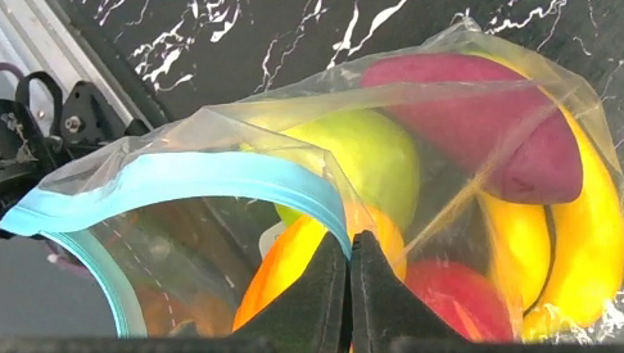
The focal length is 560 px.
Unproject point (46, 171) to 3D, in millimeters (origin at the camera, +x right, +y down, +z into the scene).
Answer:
(-170, -3, 372)

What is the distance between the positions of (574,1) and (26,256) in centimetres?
53.1

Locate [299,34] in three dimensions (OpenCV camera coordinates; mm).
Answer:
(-8, -100, 391)

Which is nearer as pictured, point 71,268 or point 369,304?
point 369,304

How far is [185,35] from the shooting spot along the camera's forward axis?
45.1cm

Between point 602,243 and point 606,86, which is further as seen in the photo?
point 606,86

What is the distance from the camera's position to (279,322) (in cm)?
8.6

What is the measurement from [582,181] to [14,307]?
1.794ft

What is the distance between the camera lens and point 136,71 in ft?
1.586

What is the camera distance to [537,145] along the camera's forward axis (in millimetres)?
241

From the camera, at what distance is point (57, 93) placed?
53.4cm

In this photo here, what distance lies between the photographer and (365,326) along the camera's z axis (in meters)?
0.084

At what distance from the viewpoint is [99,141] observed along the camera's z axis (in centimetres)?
48.6

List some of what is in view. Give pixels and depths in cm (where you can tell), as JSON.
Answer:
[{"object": "green pear", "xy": [370, 157]}, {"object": "banana", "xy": [588, 240], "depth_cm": 24.8}, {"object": "teal zipper", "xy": [184, 176]}, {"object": "red apple", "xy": [460, 298]}]

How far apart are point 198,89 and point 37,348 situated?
42.1 centimetres

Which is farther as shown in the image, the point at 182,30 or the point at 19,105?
the point at 182,30

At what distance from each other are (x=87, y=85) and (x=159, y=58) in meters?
0.083

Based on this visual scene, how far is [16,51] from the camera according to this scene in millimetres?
576
